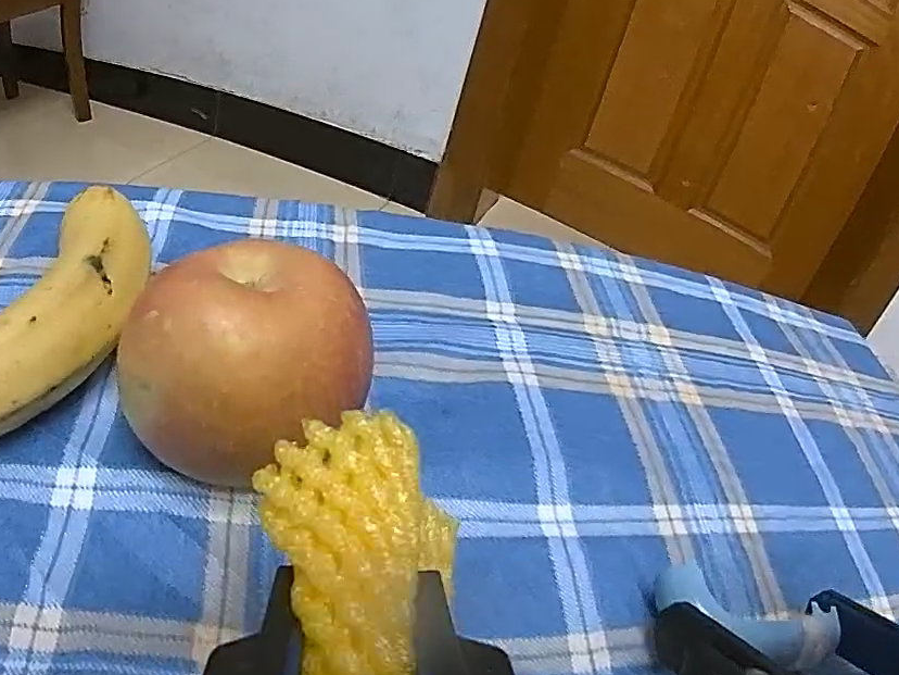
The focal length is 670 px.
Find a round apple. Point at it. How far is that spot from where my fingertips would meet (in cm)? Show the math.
Where the fingertips would meet: pixel (365, 590), depth ≈ 13.1 cm
Round apple: pixel (251, 338), depth ≈ 15.4 cm
Forward = object depth − fingertip depth = 15.4 − 13.1 = 2.3 cm
Right of the fingertips ≈ -2.7 cm
Down from the fingertips ≈ -5.3 cm
Straight-line distance = √(forward² + right² + down²) = √(2.3² + (-2.7)² + (-5.3)²) = 6.4 cm
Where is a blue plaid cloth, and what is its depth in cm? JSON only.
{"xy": [612, 416], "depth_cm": 24.5}
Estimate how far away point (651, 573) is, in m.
0.197
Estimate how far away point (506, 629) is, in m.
0.175
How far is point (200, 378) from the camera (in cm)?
15.1
